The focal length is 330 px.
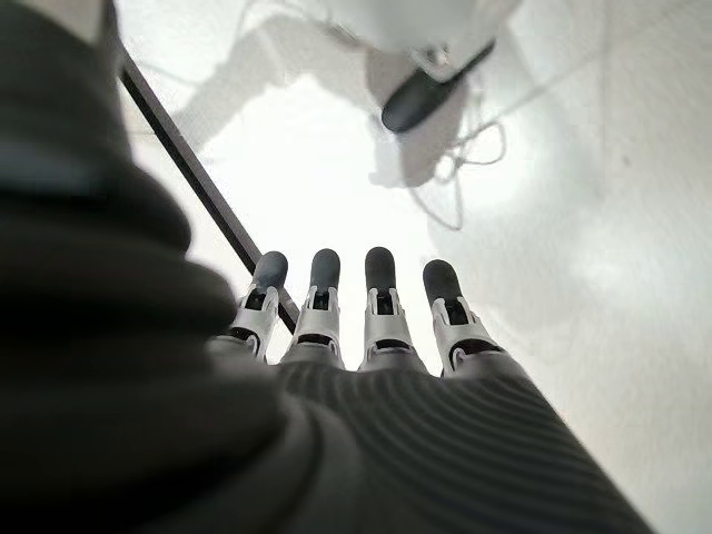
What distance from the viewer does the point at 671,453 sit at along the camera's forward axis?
435 millimetres

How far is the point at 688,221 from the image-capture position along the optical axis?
391 mm

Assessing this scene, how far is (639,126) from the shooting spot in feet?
1.26

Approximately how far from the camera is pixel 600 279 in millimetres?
424

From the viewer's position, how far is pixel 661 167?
1.270ft

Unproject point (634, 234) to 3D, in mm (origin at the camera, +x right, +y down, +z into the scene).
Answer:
(389, -44, 407)

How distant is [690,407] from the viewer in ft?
1.39

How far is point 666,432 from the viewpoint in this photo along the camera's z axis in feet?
1.42

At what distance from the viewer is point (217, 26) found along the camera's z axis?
47.4cm

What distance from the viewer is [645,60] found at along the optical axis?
36.8 cm

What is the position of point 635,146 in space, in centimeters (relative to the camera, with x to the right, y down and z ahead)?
(37.6, -14.9, 38.9)

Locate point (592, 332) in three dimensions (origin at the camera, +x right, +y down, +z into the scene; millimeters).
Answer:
(358, 85, 436)
